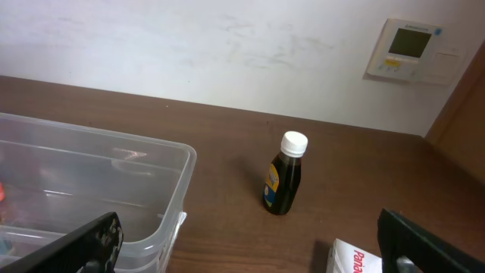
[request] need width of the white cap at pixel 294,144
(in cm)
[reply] About 2.9 cm.
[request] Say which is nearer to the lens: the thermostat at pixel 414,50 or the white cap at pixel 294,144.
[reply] The white cap.
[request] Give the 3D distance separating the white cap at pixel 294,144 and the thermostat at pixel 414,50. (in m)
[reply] About 0.511 m.
